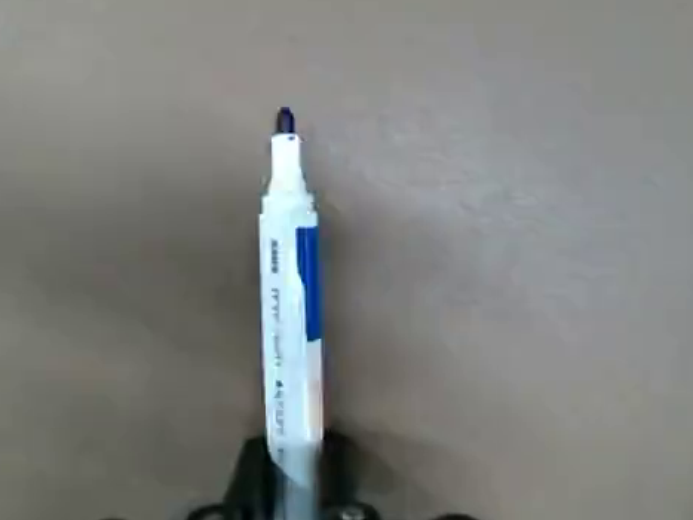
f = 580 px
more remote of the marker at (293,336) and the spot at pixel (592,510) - The spot at pixel (592,510).
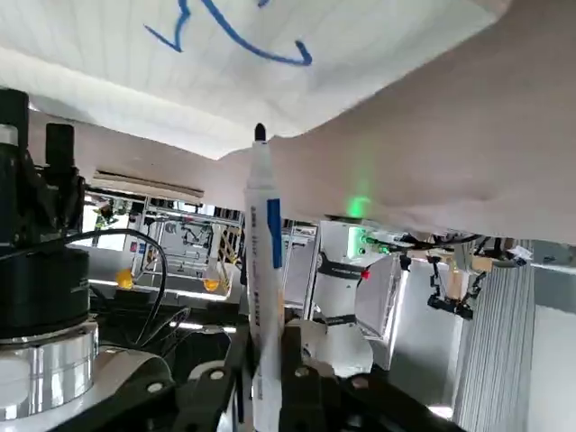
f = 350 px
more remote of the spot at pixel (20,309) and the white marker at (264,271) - The spot at pixel (20,309).
